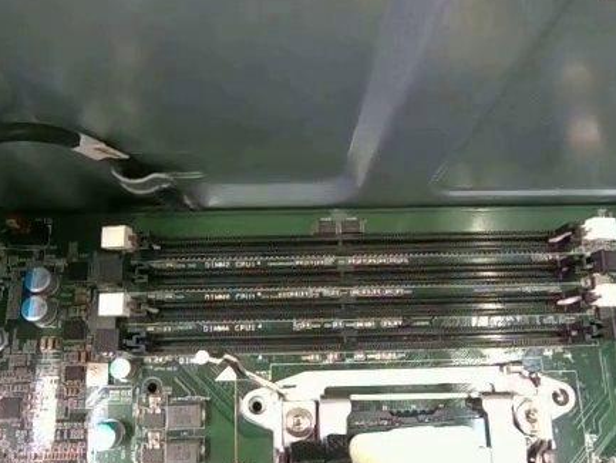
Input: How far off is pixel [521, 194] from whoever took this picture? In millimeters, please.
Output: roughly 188 mm
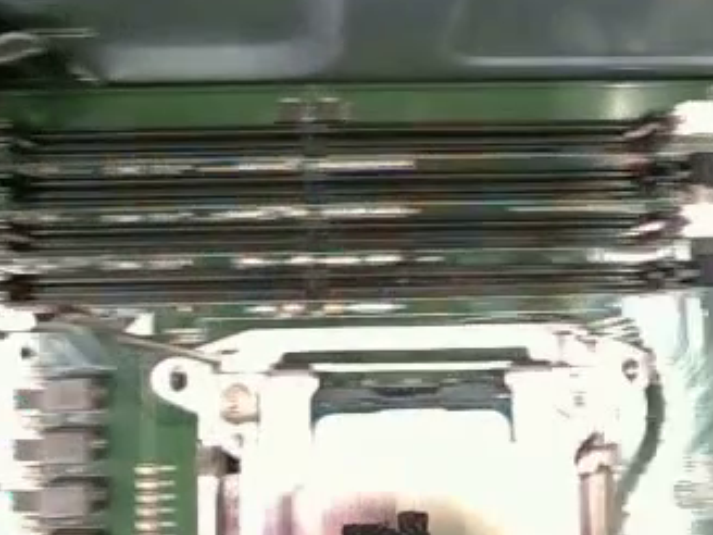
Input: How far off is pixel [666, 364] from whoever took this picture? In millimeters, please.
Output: roughly 184 mm
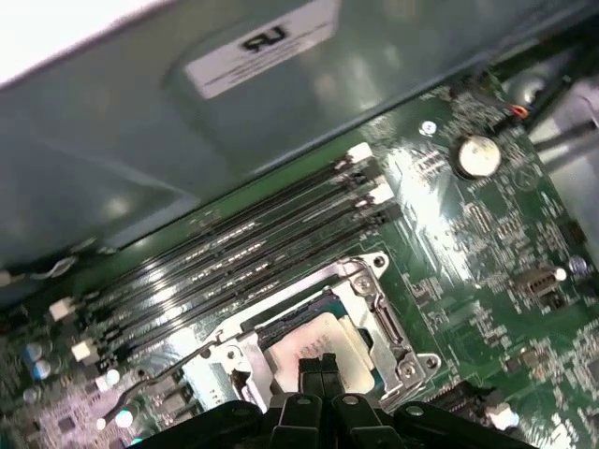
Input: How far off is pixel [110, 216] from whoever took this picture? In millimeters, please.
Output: roughly 133 mm
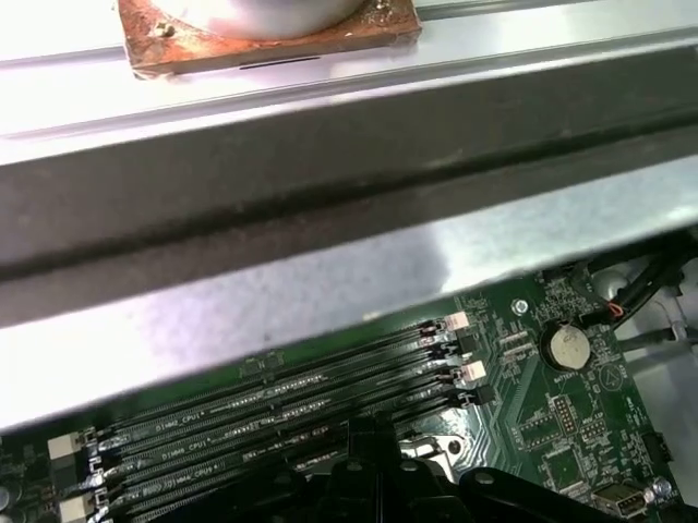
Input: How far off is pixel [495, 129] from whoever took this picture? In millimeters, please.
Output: roughly 39 mm
